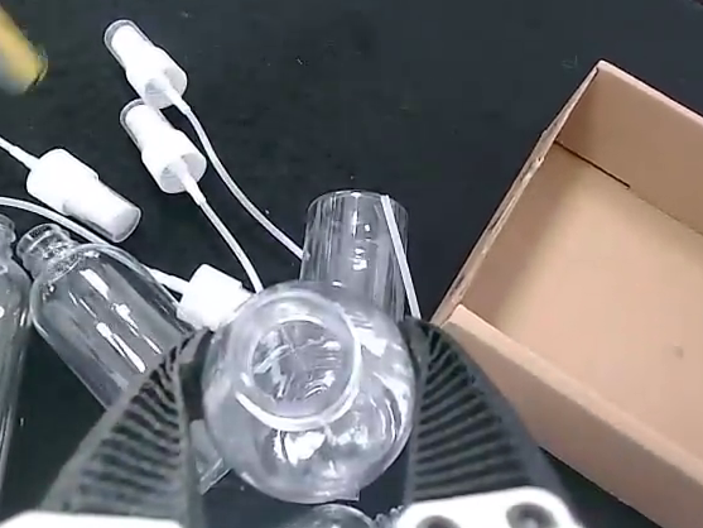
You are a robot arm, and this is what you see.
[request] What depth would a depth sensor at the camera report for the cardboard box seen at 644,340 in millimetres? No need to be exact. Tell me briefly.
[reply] Depth: 260 millimeters.
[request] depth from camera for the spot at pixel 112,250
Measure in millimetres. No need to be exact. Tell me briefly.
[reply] 210 millimeters or so.
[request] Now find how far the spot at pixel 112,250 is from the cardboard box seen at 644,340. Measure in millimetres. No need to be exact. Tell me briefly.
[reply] Looks like 227 millimeters.
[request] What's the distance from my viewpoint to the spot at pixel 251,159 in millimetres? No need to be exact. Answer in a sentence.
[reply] That's 262 millimeters.
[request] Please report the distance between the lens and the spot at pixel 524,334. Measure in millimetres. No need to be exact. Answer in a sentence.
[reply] I'd estimate 251 millimeters.
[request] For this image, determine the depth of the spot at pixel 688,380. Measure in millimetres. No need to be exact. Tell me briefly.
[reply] Approximately 256 millimeters.
